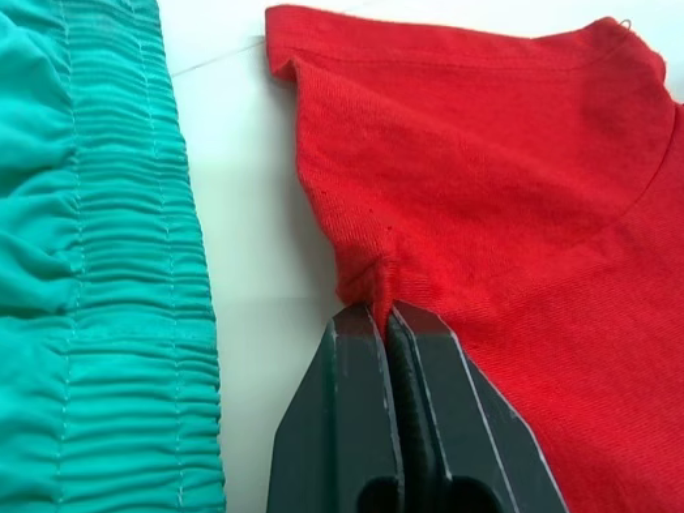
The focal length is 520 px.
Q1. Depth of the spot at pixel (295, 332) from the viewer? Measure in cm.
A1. Its depth is about 10.4 centimeters.

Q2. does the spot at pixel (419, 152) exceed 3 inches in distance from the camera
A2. Yep

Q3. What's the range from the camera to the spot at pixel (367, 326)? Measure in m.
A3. The spot at pixel (367, 326) sits about 0.080 meters away.

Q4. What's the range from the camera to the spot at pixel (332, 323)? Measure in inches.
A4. Roughly 3.2 inches.

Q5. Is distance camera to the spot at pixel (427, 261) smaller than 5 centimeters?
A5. Nope

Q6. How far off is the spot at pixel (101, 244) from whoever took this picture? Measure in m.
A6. 0.101 meters, roughly.

